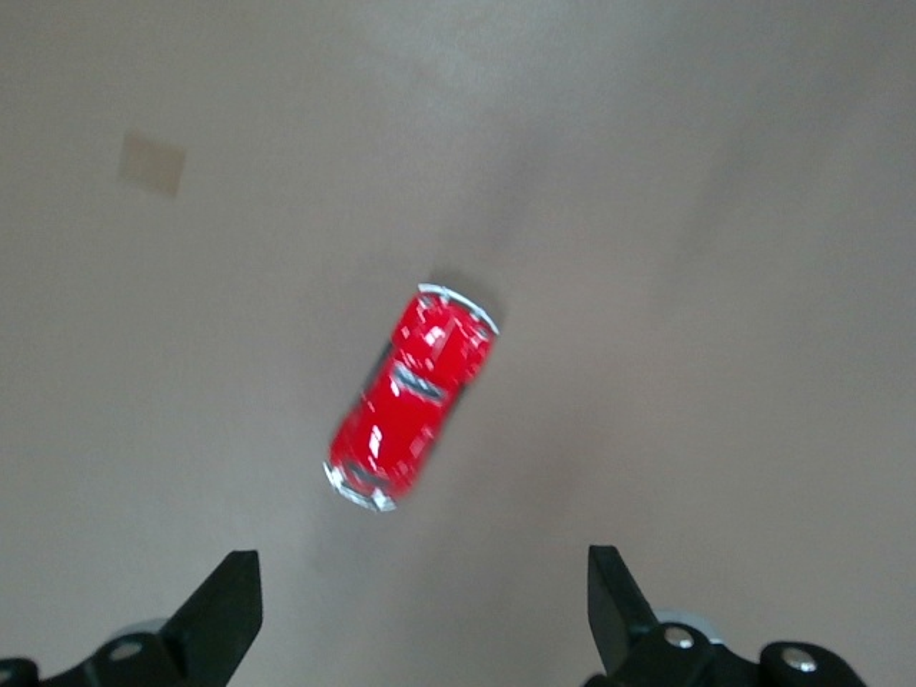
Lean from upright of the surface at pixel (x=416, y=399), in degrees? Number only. 86
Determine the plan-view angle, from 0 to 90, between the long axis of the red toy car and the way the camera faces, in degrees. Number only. 27
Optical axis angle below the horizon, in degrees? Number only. 80
